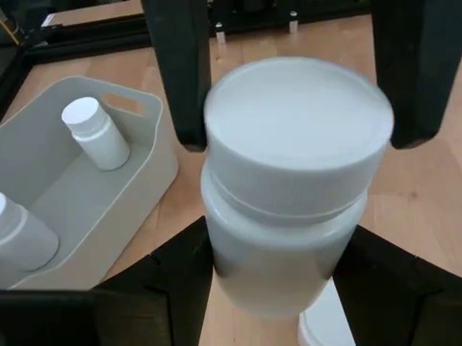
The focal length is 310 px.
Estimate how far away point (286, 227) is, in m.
0.06
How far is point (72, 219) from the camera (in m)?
0.30
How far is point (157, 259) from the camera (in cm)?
7.1
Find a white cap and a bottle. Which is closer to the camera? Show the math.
White cap: pixel (299, 114), depth ~ 5.8 cm
Bottle: pixel (86, 118), depth ~ 27.9 cm
Compare the depths: 5.8 < 27.9
Closer to the camera: white cap
